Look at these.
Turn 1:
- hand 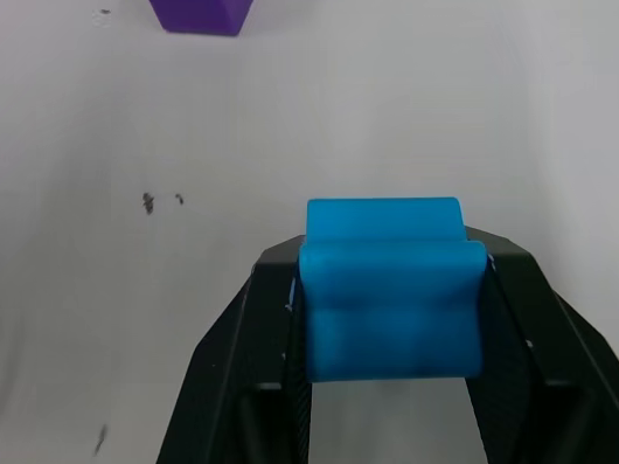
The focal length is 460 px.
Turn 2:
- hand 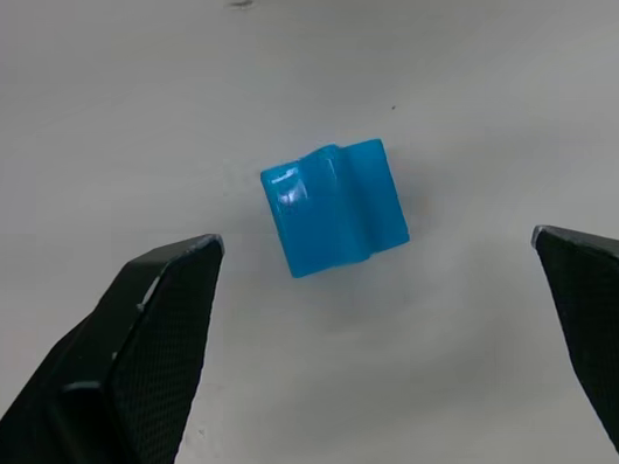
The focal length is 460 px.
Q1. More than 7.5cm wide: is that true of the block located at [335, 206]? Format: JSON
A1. {"result": false}

